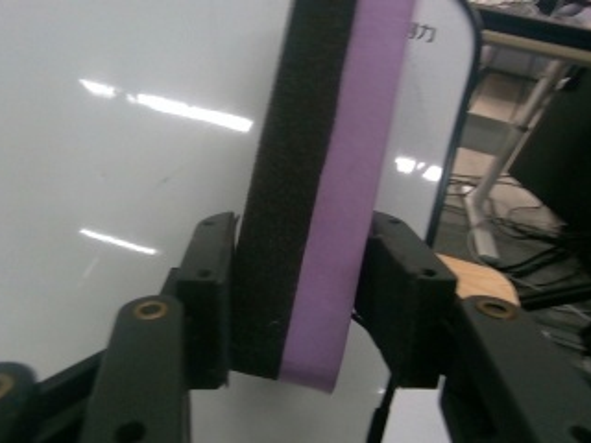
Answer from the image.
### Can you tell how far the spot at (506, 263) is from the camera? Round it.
About 159cm

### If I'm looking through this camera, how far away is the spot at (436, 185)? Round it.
About 14cm

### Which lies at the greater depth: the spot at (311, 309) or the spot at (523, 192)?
The spot at (523, 192)

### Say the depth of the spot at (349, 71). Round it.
About 9cm

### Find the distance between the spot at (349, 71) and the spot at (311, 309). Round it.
About 5cm

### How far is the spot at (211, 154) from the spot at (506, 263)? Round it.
About 167cm

